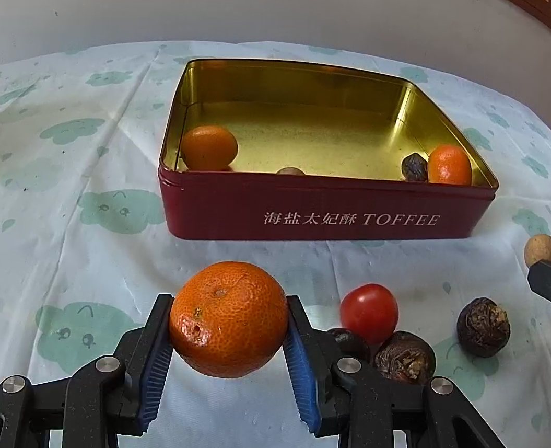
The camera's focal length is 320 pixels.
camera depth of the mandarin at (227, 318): 3.7 inches
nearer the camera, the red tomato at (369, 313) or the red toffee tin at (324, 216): the red tomato
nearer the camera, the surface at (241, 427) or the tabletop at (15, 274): the surface at (241, 427)
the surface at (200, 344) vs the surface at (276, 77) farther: the surface at (276, 77)
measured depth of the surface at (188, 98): 11.2 inches
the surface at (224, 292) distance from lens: 3.9 inches
